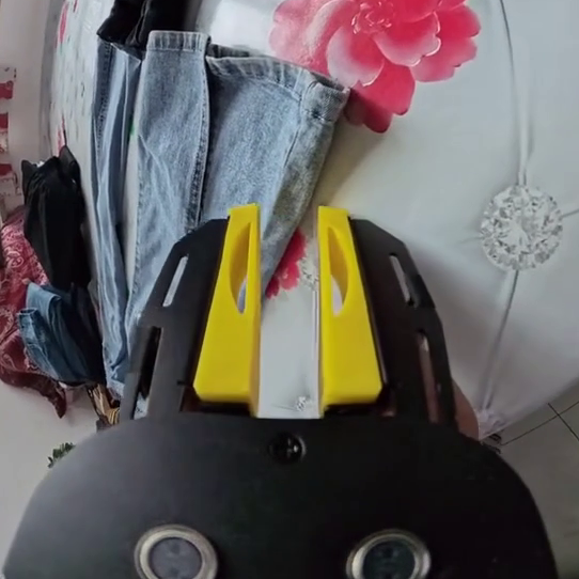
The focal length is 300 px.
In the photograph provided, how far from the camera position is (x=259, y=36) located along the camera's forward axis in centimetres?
14.9

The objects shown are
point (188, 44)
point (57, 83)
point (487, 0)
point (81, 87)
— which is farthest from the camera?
point (57, 83)

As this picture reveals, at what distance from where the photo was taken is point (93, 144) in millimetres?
452

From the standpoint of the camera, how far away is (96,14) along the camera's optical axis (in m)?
0.363

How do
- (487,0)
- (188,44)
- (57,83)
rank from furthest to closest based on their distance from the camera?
1. (57,83)
2. (188,44)
3. (487,0)

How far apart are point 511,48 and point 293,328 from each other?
201 millimetres

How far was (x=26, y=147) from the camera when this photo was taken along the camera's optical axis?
118.1cm

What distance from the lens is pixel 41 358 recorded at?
866mm

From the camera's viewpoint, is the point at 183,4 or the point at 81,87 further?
the point at 81,87

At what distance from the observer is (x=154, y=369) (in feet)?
0.227

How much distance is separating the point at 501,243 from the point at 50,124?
1.744 m

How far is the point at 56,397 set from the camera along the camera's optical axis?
1.437 m

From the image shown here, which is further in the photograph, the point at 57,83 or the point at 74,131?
the point at 57,83

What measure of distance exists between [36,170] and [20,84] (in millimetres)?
1029

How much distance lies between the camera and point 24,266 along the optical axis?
1.351 meters

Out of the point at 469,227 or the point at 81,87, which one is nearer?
the point at 469,227

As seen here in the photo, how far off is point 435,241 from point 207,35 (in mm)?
210

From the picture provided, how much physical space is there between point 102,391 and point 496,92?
1657 millimetres

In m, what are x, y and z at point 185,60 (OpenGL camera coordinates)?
(-0.084, 0.178, -0.182)

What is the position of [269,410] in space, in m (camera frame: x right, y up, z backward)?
(-0.017, -0.111, -0.268)

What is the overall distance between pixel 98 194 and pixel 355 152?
522 mm

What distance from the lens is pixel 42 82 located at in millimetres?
969

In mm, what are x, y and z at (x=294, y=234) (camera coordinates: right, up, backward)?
(3, 34, -186)
